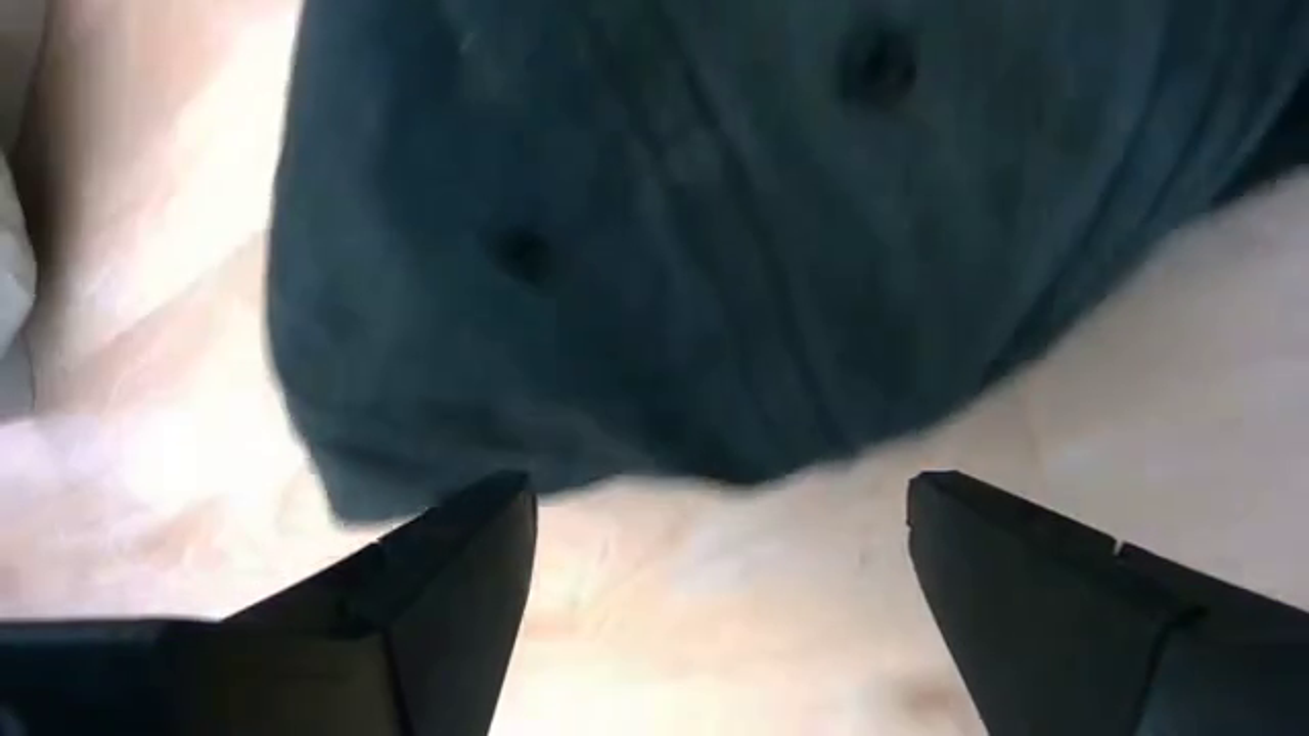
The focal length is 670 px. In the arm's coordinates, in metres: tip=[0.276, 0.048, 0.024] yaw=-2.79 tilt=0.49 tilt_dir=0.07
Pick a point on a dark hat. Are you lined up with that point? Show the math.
Dark hat: at (716, 225)
Spot straight below the gripper: (772, 439)
Error right in the image ≈ -0.010 m
Error up in the image ≈ 0.041 m
Image right, in the arm's axes = (cos(yaw), sin(yaw)) = (cos(-2.79), sin(-2.79)) = (-0.939, -0.344)
Image up, in the arm's axes = (-sin(yaw), cos(yaw)) = (0.344, -0.939)
Move = error right × image right + error up × image up = -0.010 × (-0.939, -0.344) + 0.041 × (0.344, -0.939) = (0.023, -0.035) m
New position = tip + move = (0.276, 0.048) + (0.023, -0.035) = (0.299, 0.013) m
Distance to move = √(0.023² + (-0.035)²) = 0.042 m
Lined up (within 0.02 m)? 0.042 ≥ 0.02, so no
